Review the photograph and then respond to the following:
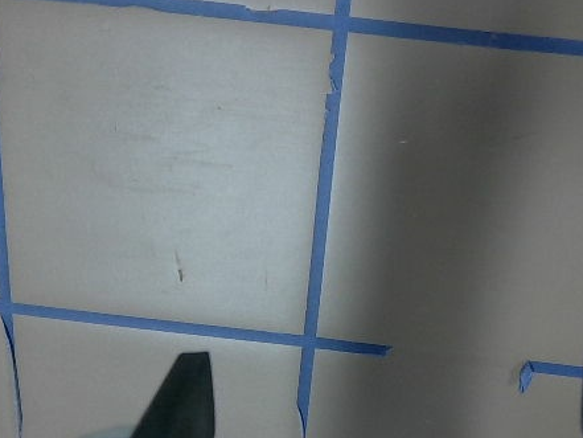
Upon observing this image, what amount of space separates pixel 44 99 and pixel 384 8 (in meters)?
0.240

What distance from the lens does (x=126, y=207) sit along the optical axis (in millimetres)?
461

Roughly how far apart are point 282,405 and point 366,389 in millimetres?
70

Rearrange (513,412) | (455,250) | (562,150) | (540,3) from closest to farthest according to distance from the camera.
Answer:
(540,3), (562,150), (455,250), (513,412)

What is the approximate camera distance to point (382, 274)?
45.3 cm

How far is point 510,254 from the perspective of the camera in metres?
0.435

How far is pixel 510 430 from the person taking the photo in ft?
1.574

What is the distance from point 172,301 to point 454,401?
0.232m

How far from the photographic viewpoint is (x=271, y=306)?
0.473 meters

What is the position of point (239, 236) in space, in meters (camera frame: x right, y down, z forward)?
(-0.037, 0.013, 0.457)

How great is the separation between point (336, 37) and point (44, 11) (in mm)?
194

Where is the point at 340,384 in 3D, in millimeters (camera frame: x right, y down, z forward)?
(39, 130, 486)

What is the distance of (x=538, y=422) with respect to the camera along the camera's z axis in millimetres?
474

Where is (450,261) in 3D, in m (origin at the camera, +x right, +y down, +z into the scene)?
(0.115, 0.031, 0.443)

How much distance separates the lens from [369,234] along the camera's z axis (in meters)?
0.444

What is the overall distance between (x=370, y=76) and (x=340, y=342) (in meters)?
0.201

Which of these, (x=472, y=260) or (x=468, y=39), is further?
(x=472, y=260)

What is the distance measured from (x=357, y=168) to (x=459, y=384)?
0.189 meters

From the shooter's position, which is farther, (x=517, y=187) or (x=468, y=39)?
(x=517, y=187)

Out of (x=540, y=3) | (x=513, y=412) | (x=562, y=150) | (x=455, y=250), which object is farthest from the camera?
(x=513, y=412)

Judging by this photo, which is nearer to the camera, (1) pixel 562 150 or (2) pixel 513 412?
(1) pixel 562 150

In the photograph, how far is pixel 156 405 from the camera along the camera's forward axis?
0.398 feet

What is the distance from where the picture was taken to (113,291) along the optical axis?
48.6 cm
